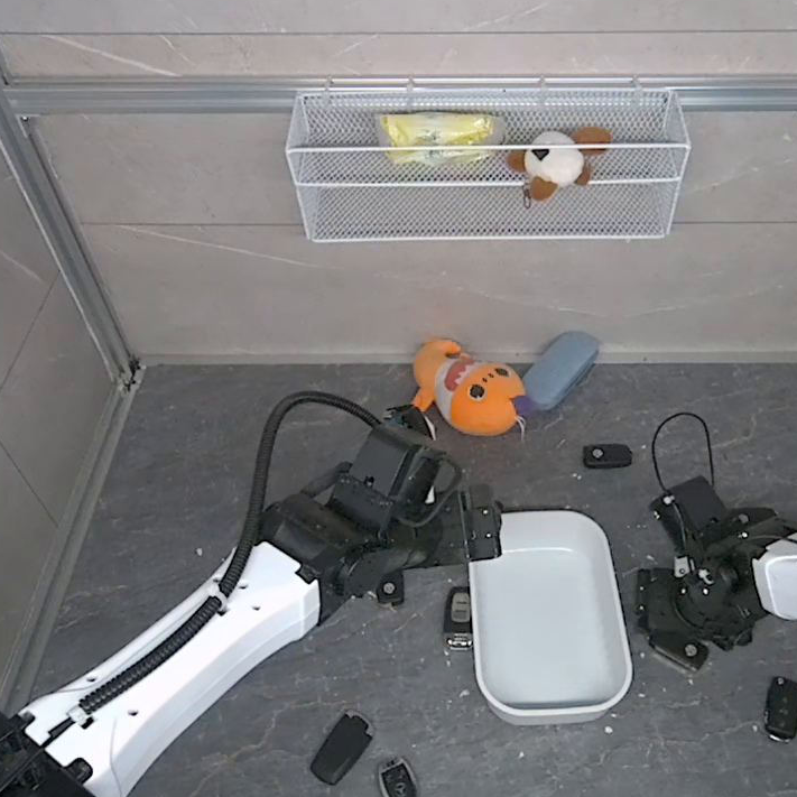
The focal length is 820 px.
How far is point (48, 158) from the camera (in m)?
1.01
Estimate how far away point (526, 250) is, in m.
1.12
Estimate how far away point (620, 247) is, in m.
1.11
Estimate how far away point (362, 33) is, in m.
0.90
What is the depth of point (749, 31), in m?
0.89
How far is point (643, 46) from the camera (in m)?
0.91
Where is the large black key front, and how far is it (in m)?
(344, 744), 0.866 m
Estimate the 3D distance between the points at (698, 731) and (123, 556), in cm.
71.6
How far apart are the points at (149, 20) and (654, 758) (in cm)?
96.0
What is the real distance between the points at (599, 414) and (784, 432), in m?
0.26
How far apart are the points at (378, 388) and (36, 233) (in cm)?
48.8
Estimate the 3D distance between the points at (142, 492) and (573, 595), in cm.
58.2
